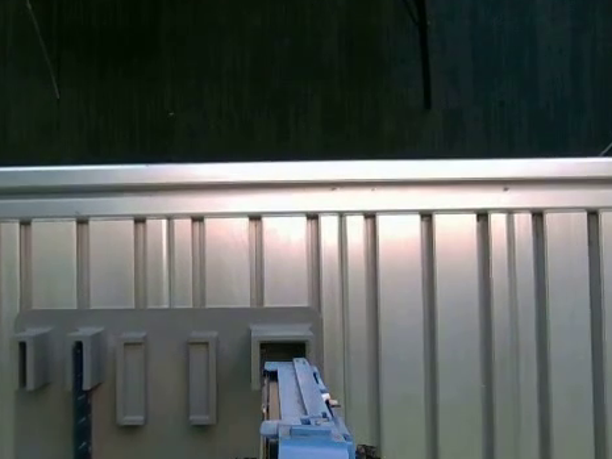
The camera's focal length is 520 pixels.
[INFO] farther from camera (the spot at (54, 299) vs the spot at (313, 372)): spot at (54, 299)
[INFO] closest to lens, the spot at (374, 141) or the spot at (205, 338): spot at (205, 338)
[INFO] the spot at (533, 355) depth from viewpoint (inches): 14.5
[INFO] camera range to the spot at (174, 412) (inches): 13.1
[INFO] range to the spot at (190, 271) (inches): 13.8
